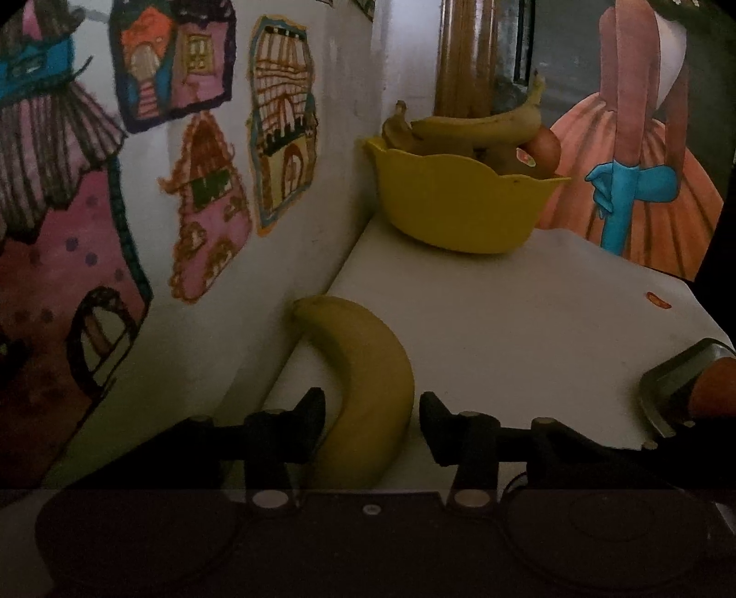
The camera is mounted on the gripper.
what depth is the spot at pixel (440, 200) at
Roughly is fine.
28 cm
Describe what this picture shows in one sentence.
A dark gripper is positioned around a banana on a white surface, with a yellow bowl of fruit behind it, colorful house drawings on the wall to the left, and a painting of a figure in an orange dress and blue gloves at the back.
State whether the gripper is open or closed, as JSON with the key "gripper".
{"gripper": "open"}
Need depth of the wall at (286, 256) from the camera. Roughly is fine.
18 cm
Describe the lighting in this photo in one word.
Dim
